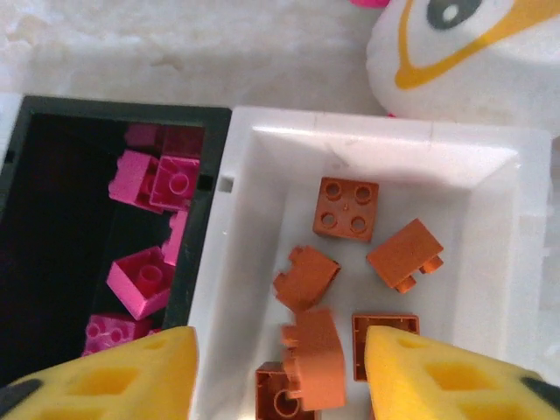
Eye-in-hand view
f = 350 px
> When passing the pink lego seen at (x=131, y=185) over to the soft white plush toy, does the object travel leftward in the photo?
No.
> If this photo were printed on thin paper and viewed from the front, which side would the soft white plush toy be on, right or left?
Right.
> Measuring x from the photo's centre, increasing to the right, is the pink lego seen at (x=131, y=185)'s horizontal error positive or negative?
Negative.
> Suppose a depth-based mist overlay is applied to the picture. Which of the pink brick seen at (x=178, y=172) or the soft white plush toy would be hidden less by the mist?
The soft white plush toy.
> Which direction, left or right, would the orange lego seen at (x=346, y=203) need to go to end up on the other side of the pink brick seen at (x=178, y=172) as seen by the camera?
Left.
